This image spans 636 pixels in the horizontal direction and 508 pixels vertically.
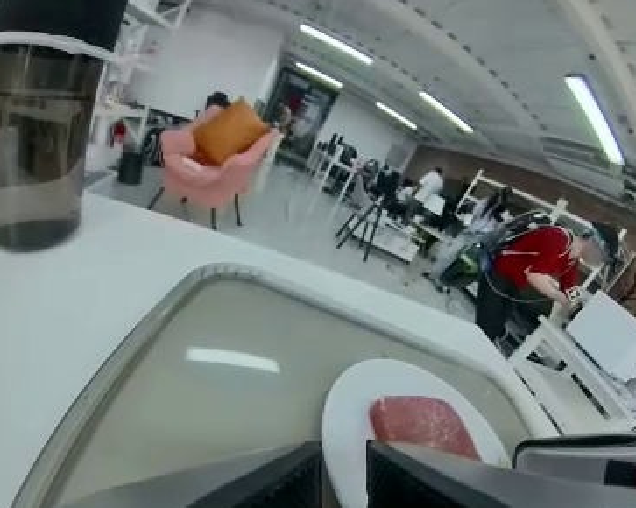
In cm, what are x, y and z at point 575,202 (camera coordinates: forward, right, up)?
(290.3, 367.2, 94.2)

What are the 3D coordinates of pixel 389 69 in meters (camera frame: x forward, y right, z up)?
(4.267, 1.171, 3.310)

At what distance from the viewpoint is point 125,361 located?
11.3cm

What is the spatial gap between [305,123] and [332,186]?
1.500 meters

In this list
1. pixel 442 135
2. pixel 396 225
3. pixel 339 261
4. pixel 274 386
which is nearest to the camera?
pixel 274 386

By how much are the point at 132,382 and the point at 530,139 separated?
5.092 metres

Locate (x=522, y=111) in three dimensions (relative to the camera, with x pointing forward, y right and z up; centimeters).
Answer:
(300.4, 277.2, 215.4)

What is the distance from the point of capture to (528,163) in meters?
3.828

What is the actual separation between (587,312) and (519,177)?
421.8 cm

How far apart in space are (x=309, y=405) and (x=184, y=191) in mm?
1945

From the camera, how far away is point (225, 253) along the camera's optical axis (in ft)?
0.857

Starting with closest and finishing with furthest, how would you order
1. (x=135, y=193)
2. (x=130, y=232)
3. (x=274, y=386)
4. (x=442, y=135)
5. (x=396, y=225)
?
(x=274, y=386), (x=130, y=232), (x=135, y=193), (x=396, y=225), (x=442, y=135)

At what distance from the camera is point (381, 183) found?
5.369m

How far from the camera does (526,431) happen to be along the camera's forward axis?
0.617 feet

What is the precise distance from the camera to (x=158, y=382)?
4.49 inches

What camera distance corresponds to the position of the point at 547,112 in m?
2.676

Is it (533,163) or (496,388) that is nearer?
(496,388)

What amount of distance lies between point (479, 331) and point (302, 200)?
3970 mm

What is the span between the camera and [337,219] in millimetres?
4029

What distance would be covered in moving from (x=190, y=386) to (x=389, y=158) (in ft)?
19.636

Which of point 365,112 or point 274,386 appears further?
point 365,112

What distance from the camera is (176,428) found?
97mm
